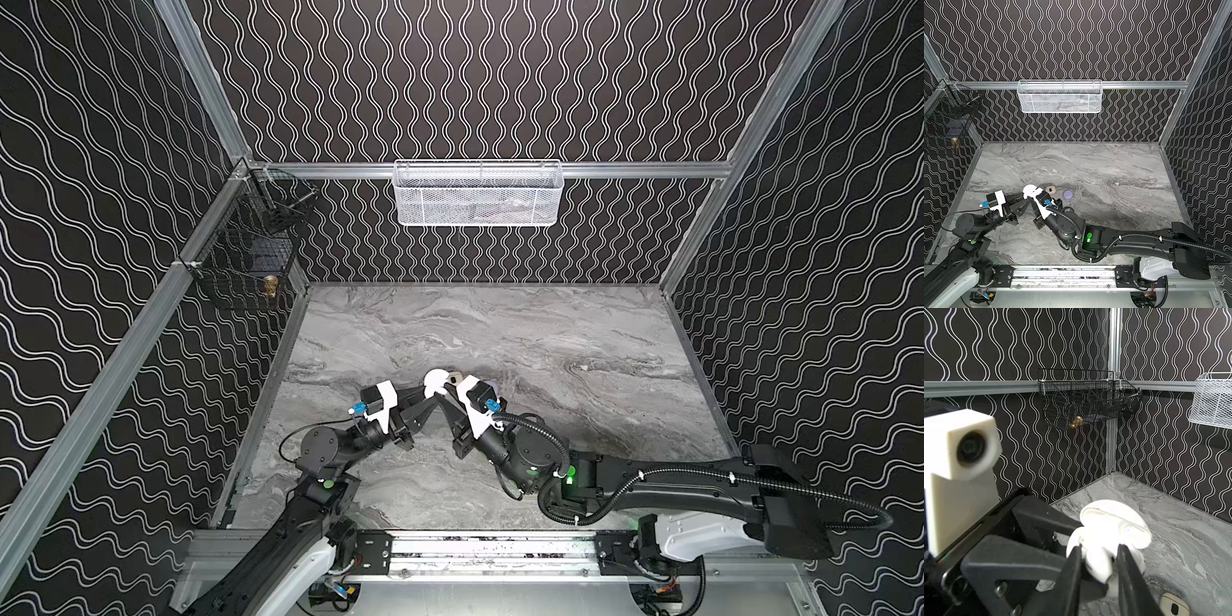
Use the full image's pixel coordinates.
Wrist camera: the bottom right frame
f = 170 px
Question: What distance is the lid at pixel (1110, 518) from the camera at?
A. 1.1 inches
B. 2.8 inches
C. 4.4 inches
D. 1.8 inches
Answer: C. 4.4 inches

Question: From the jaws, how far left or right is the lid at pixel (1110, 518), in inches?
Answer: 0.3 inches to the right

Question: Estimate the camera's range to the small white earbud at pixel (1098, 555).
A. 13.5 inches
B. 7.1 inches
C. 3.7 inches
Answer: C. 3.7 inches

